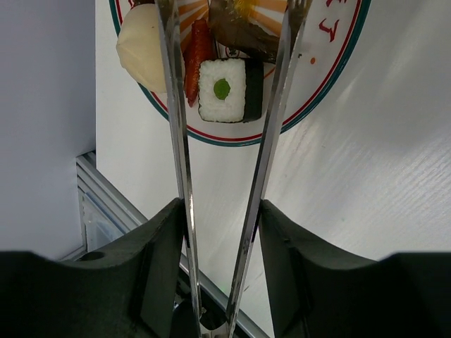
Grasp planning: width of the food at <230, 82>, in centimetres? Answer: About 4.4 cm across.
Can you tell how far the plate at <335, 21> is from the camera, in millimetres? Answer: Maybe 141 mm.
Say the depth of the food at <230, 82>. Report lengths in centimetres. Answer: Estimated at 17.5 cm.
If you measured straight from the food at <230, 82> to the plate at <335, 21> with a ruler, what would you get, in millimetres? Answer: Approximately 67 mm.
